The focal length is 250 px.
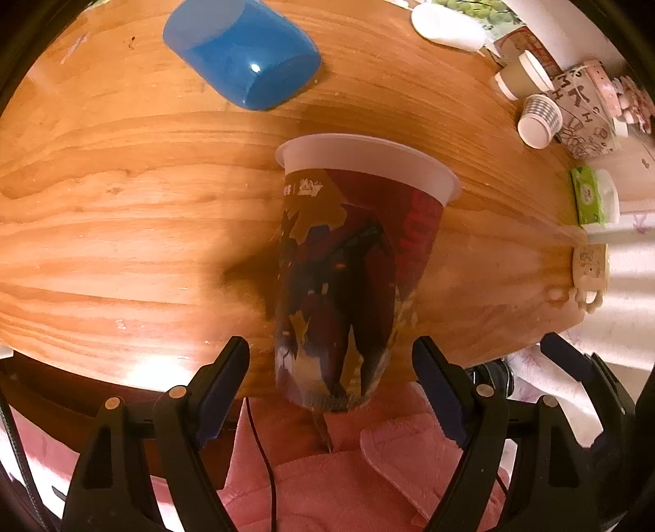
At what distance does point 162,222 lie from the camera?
4.99 inches

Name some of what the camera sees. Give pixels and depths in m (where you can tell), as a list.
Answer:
- tall paper cup (348, 278): 0.088 m
- wooden table (102, 229)

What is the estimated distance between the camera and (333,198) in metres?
0.08

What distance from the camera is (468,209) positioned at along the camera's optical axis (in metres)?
0.20

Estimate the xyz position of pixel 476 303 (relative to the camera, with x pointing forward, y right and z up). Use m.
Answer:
(0.205, 0.139, -0.028)

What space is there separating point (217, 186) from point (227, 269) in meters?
0.05

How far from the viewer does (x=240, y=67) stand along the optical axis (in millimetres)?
93

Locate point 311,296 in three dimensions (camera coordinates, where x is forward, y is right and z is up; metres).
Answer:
(0.093, -0.006, -0.009)

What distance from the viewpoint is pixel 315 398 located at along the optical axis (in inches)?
3.99

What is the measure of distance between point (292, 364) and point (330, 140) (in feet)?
0.29

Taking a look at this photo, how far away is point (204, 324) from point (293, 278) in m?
0.08

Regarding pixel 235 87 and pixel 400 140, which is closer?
pixel 235 87

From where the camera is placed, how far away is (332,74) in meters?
0.16

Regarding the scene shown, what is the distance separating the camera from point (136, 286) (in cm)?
12.2

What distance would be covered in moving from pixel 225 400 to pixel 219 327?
0.06m

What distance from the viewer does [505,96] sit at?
0.790ft

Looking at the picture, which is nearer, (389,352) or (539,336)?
(389,352)

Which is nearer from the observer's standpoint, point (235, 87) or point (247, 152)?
point (235, 87)
